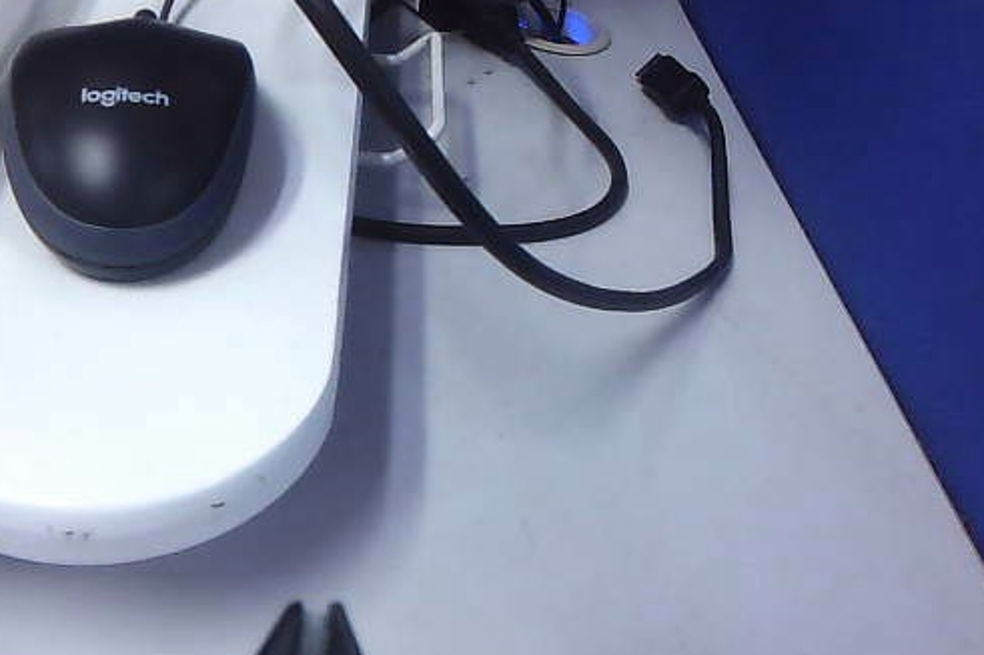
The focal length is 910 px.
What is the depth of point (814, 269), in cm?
37.5
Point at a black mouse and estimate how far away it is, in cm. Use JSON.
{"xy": [127, 145], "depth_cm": 20.8}
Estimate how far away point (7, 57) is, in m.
0.28
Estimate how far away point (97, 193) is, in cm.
20.5
